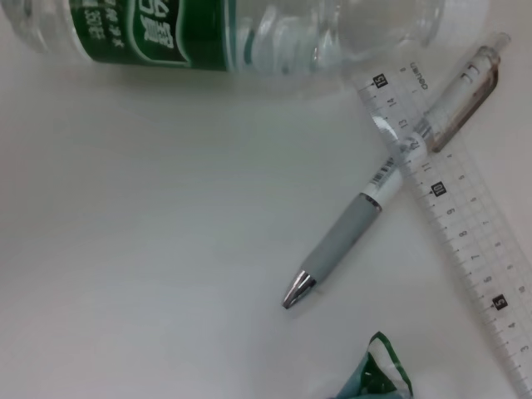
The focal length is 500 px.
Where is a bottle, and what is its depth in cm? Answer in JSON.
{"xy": [263, 36], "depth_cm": 18.6}
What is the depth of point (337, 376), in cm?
19.7
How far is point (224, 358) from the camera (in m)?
0.199
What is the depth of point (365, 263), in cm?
20.5
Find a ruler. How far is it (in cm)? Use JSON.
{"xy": [490, 263], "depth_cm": 20.2}
